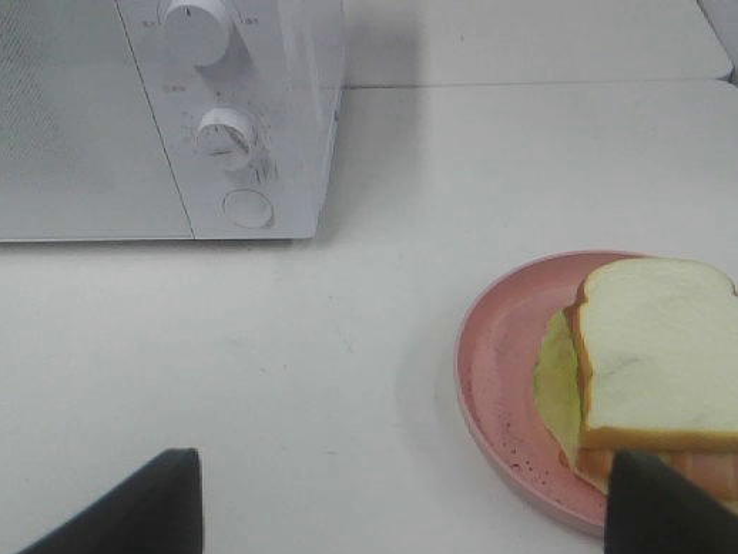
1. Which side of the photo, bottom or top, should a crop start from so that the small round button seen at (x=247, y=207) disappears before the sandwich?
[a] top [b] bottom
[a] top
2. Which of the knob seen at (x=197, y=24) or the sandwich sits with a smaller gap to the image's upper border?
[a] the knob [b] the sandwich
[a] the knob
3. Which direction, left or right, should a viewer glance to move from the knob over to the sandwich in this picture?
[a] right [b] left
[a] right
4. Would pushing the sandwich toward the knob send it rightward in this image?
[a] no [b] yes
[a] no
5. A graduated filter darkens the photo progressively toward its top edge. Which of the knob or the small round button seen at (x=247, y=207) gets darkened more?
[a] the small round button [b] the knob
[b] the knob
